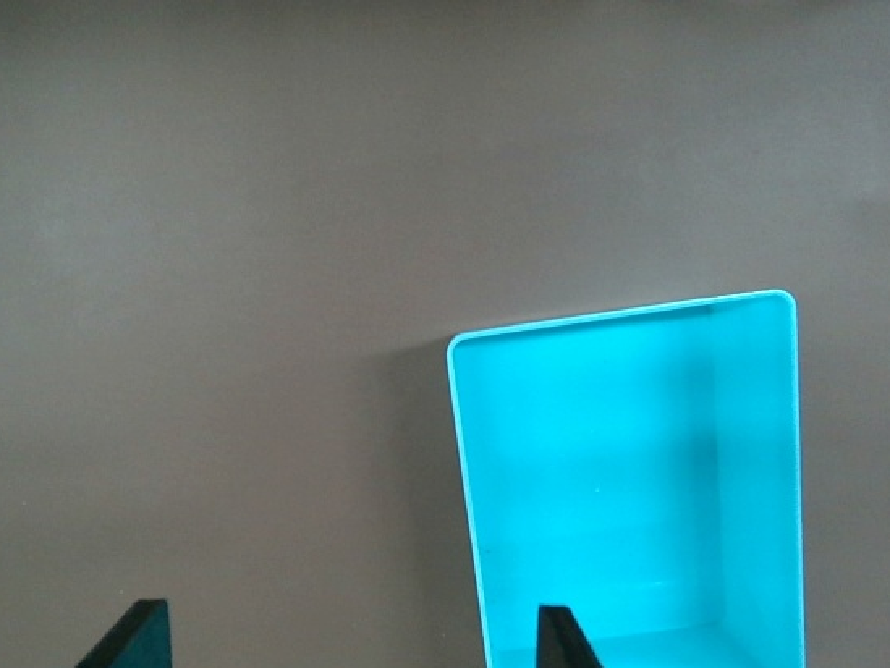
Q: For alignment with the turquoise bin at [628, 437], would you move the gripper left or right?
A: Right
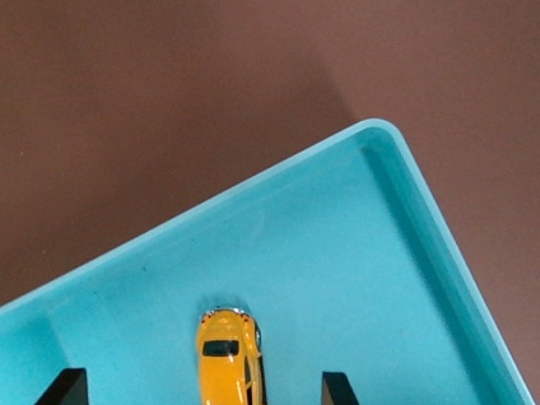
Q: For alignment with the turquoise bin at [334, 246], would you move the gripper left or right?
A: Right
